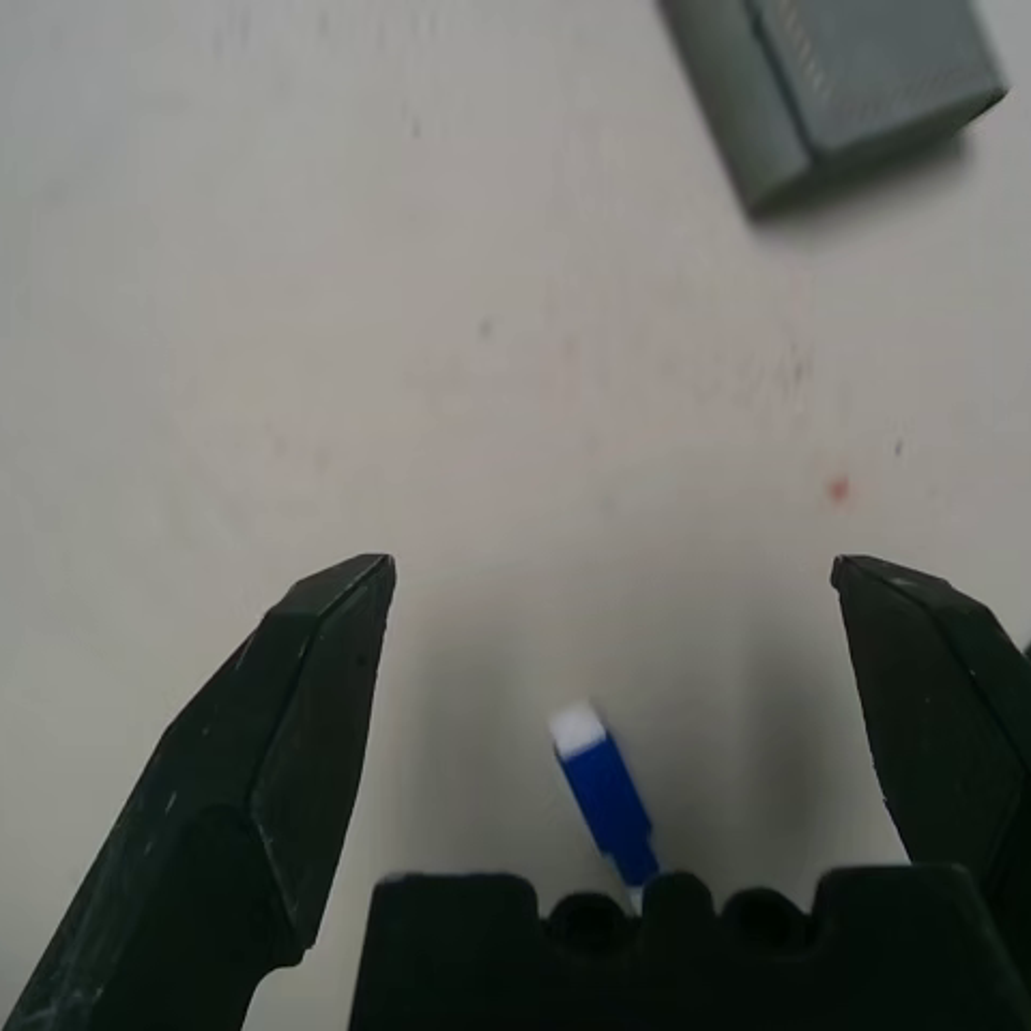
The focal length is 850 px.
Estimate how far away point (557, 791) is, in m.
0.188
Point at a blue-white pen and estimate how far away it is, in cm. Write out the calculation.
Location: (604, 802)
Endpoints: (580, 813), (637, 787)
Span in pixels = sqrt((637 - 580)^2 + (813 - 787)^2) = 63 px
True span: about 1.4 cm
Distance from the camera = focal length * true span / span in pixels = 850 * 1.4 / 63 = 18.9 cm
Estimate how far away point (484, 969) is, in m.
0.057
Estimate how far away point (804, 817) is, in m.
0.196
